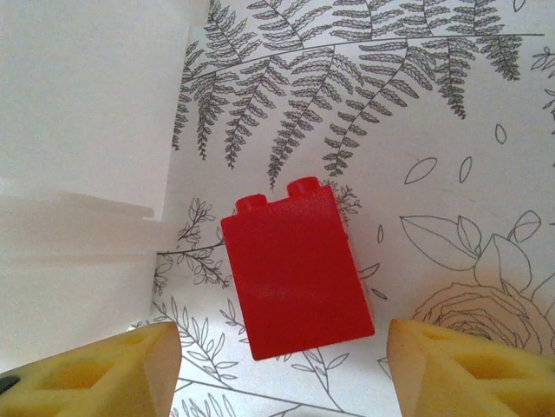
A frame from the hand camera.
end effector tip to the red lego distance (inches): 0.7
